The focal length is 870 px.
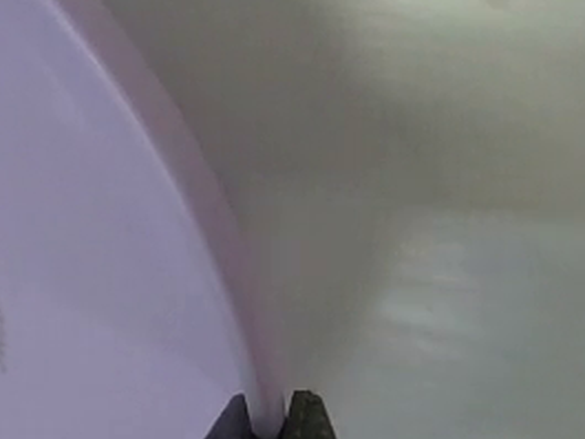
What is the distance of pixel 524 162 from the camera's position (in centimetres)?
17.5

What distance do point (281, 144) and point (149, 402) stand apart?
0.063 m

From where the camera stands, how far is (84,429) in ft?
0.651

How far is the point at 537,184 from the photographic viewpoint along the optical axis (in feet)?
0.578

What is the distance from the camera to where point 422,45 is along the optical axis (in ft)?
0.568

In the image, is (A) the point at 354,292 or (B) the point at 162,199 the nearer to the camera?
(B) the point at 162,199

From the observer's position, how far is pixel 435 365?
0.195 metres

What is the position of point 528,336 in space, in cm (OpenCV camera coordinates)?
(5.2, 2.6, 18.7)

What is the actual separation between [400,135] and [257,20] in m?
0.037

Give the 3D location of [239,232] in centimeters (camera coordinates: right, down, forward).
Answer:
(-1.1, 0.3, 18.6)

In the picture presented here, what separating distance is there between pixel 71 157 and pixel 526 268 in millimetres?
96

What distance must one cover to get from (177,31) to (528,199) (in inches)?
3.16

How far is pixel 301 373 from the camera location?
20.5 cm

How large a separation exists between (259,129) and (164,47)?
0.026m

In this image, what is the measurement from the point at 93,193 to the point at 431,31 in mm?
74

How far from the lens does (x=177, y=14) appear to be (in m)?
0.183

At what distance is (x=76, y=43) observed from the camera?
0.161 m

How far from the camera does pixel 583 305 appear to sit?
0.182 m

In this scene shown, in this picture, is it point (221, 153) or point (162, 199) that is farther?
point (221, 153)

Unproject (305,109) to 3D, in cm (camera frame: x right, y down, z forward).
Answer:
(0.3, -2.3, 18.3)
